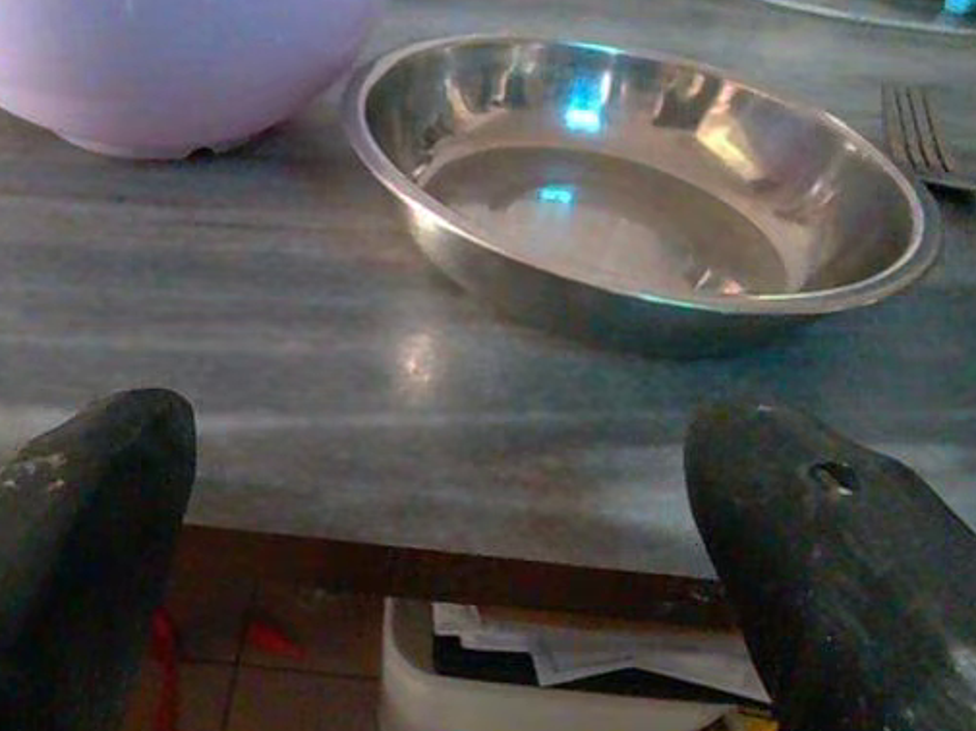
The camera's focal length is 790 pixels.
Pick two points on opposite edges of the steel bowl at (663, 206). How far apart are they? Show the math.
Real size ≈ 12.8 cm
Edges: (346, 127), (924, 271)
Size in the image = √((924 − 346)² + (271 − 127)²) = 596 px
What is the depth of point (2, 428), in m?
0.150
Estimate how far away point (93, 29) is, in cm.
17.0
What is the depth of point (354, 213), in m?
0.218
